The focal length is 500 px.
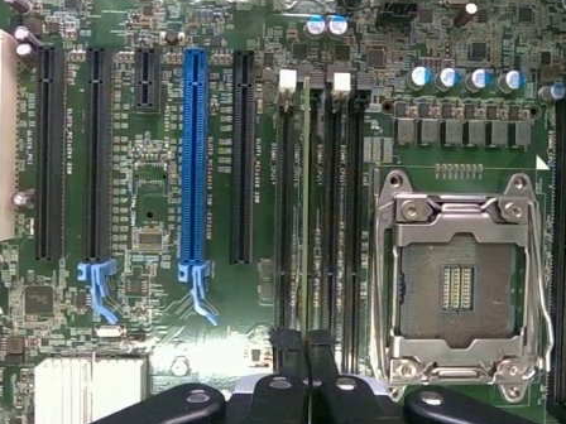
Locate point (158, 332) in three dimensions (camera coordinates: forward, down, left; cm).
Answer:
(22.0, 5.3, 5.5)

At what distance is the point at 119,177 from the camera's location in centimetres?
21.5

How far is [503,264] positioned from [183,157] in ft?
0.486

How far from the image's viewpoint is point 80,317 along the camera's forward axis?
0.218 m

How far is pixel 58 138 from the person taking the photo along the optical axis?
211 millimetres

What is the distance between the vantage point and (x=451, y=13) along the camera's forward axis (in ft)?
0.713

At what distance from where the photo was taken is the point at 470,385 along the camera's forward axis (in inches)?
8.94

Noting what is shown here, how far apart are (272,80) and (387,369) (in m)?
0.137

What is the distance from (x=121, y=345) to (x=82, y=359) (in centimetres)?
1.7

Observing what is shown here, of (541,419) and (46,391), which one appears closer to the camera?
(46,391)

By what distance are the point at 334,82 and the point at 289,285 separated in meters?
0.089

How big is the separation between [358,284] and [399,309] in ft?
0.071

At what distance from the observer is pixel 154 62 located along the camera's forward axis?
0.209 metres

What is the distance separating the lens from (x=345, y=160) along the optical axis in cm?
21.7

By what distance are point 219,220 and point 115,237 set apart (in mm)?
46

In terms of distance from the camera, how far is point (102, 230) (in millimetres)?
214

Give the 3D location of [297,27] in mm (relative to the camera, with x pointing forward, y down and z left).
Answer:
(215, -81, -6)

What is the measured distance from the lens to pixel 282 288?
220 millimetres

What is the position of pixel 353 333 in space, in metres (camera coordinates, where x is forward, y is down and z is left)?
(0.222, 0.054, -0.031)
